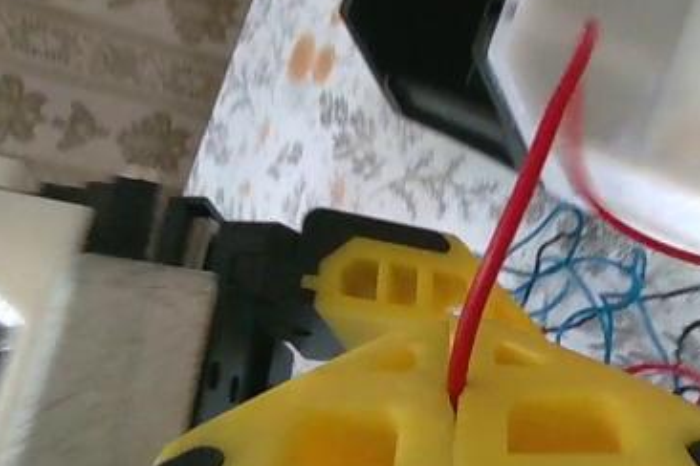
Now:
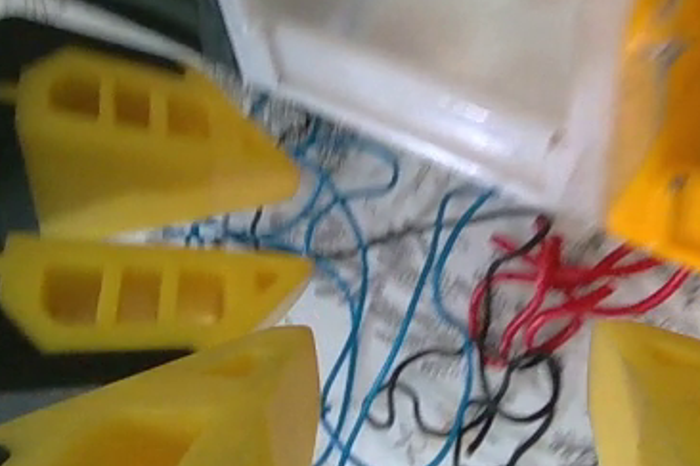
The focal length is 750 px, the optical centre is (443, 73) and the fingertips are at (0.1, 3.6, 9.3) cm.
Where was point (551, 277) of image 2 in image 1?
out of view
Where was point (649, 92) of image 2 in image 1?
out of view
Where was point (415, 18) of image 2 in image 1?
[696, 131]
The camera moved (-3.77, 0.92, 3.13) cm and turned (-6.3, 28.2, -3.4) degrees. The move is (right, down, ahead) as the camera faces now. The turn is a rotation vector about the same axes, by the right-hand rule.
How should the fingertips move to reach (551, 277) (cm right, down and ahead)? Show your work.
Match in image 1: out of view, so can't triangulate
Depth by eye ≈ 21.2 cm
Right of the camera = (x - centre x) · depth / focal length = (551 - 443) · 21.2 / 750 = 3.1 cm
Down from the camera = (y - centre y) · depth / focal length = (277 - 73) · 21.2 / 750 = 5.8 cm
From the fingertips = (right, down, depth) - fingertips = (3.1, 5.8, 21.2) - (0.1, 3.6, 9.3) = (3.0, 2.2, 11.9) cm
If I closed now, would that point be between the fingertips? no
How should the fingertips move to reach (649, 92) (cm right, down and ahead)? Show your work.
Match in image 1: out of view, so can't triangulate
Depth by eye ≈ 14.8 cm
Right of the camera = (x - centre x) · depth / focal length = (649 - 443) · 14.8 / 750 = 4.1 cm
Down from the camera = (y - centre y) · depth / focal length = (92 - 73) · 14.8 / 750 = 0.4 cm
From the fingertips = (right, down, depth) - fingertips = (4.1, 0.4, 14.8) - (0.1, 3.6, 9.3) = (4.0, -3.2, 5.5) cm
If I closed now, would that point be between the fingertips? no
